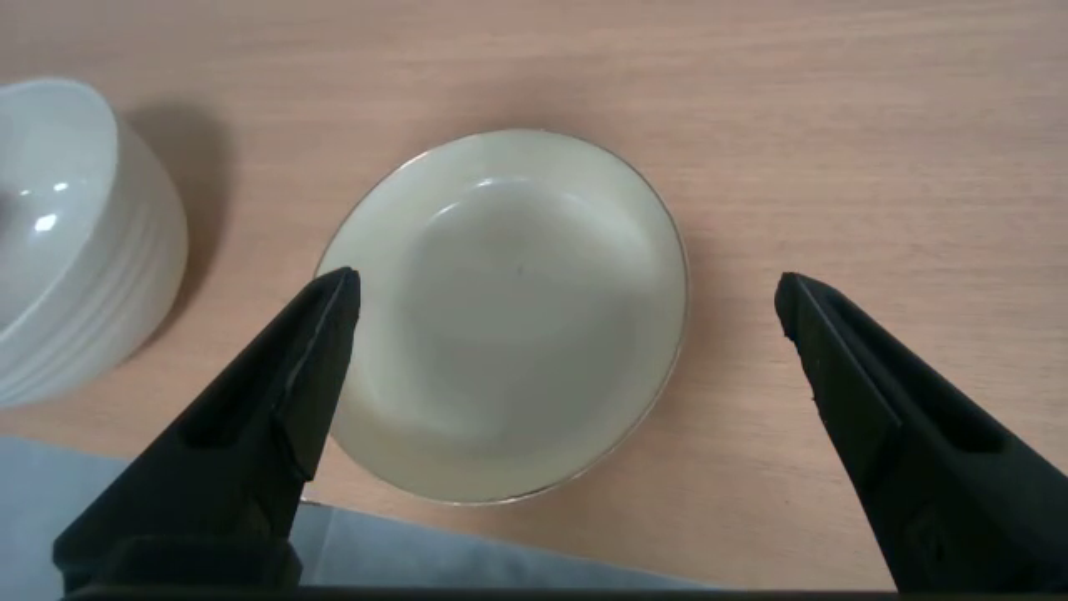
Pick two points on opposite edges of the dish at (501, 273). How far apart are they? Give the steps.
Real span ~ 13.0 cm
Edges: (488, 133), (523, 499)
Span in the image = sqrt((523 - 488)**2 + (499 - 133)**2) = 368 px
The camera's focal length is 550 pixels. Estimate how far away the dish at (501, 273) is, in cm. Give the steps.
Depth = focal length * real span / span in the image = 550 * 13.0 / 368 = 19.4 cm
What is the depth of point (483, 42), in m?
0.258
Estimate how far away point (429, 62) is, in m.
0.260
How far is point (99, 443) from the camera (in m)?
0.207
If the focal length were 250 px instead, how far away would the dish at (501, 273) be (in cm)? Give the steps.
Depth = focal length * real span / span in the image = 250 * 13.0 / 368 = 8.8 cm
